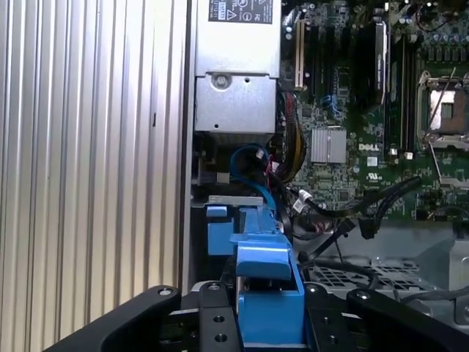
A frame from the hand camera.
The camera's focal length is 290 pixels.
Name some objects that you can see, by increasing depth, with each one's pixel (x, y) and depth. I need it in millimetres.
1. silver power supply: [237, 56], 223 mm
2. black cable: [413, 183], 241 mm
3. black cable: [434, 295], 257 mm
4. black cable: [282, 215], 278 mm
5. blue cable: [270, 200], 279 mm
6. black cable: [276, 179], 291 mm
7. black cable: [373, 278], 315 mm
8. blue cable: [330, 102], 361 mm
9. black cable: [307, 236], 368 mm
10. green motherboard: [421, 125], 369 mm

